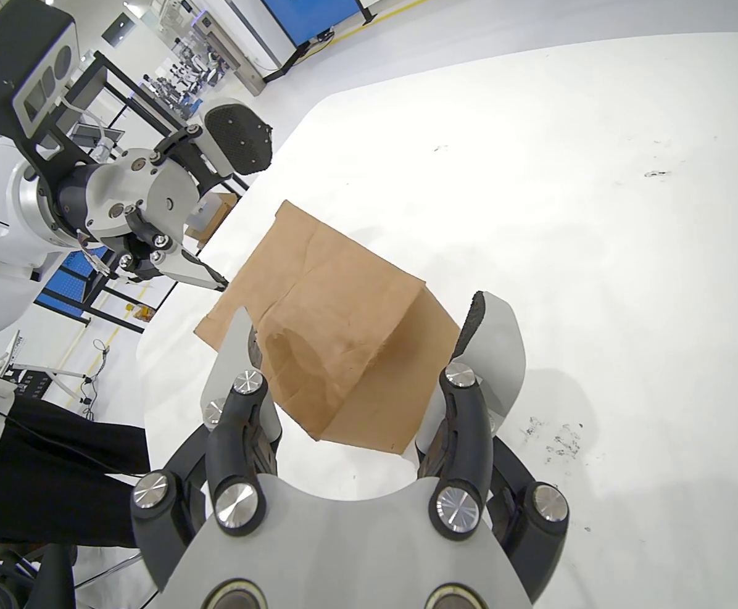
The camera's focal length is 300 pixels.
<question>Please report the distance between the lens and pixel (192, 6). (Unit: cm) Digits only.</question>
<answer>312.8</answer>
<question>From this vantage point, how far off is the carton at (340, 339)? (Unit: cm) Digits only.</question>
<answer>12.4</answer>
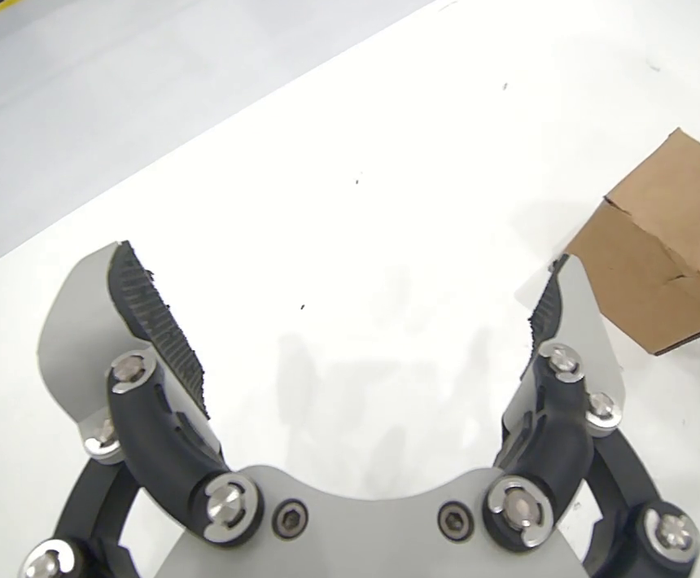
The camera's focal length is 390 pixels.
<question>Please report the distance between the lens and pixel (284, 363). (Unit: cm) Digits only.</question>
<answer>24.7</answer>
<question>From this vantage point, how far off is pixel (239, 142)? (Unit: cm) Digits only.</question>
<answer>32.8</answer>
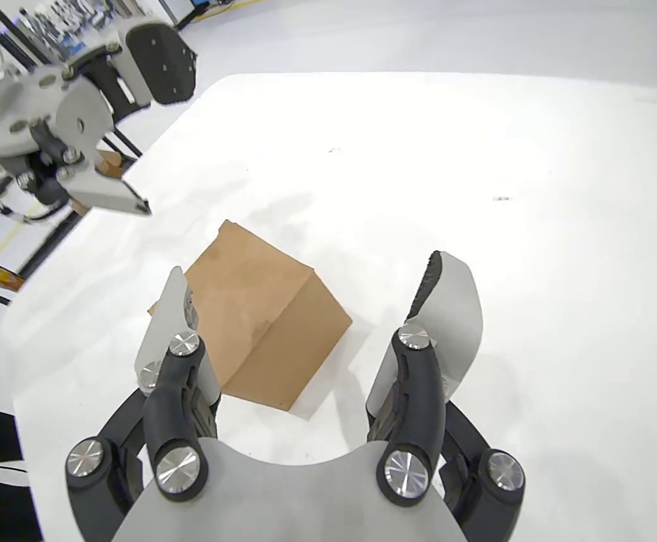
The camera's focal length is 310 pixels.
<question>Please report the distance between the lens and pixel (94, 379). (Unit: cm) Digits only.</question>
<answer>29.3</answer>
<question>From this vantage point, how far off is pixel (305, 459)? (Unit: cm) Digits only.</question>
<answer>19.5</answer>
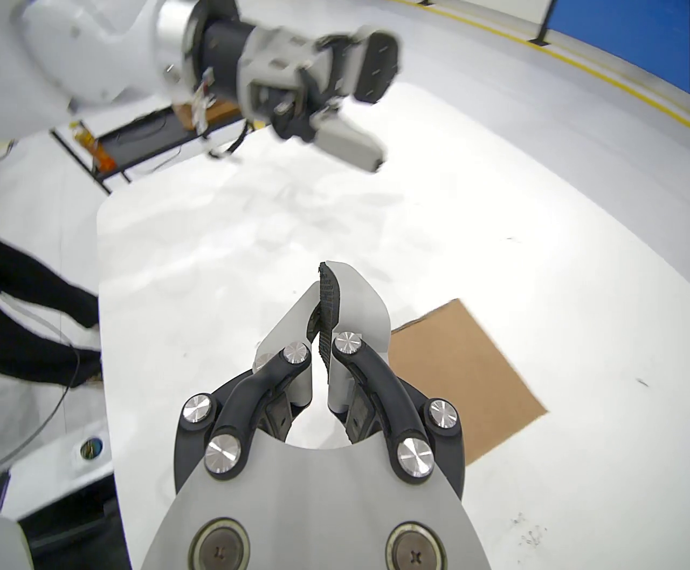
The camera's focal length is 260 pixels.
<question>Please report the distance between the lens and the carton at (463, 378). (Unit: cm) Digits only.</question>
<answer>22.3</answer>
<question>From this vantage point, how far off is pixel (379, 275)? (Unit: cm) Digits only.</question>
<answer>28.1</answer>
